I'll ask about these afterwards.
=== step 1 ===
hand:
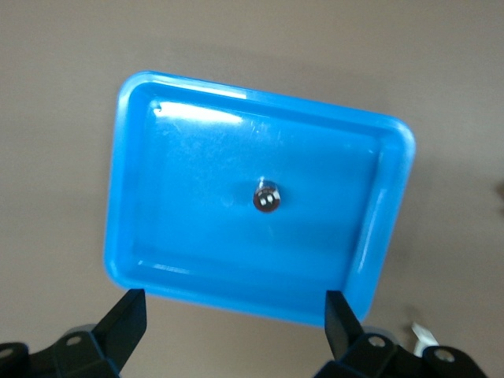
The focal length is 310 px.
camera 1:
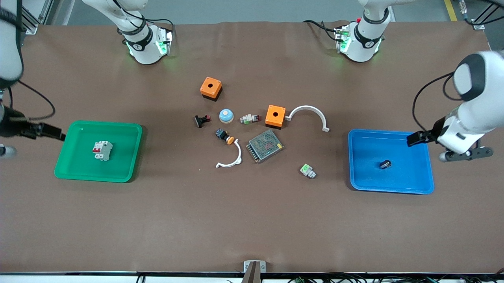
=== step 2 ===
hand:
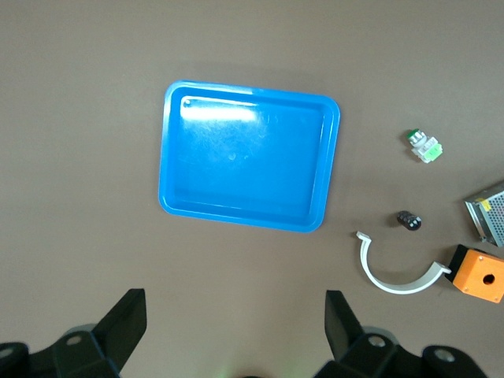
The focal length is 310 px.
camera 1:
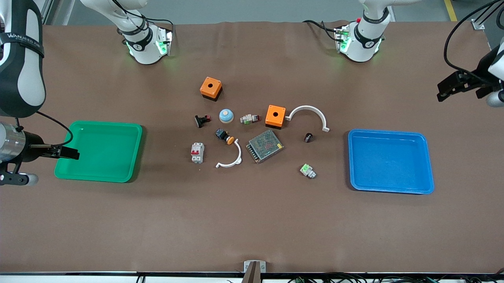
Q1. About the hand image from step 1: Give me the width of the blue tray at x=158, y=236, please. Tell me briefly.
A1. 13.2 inches or so.

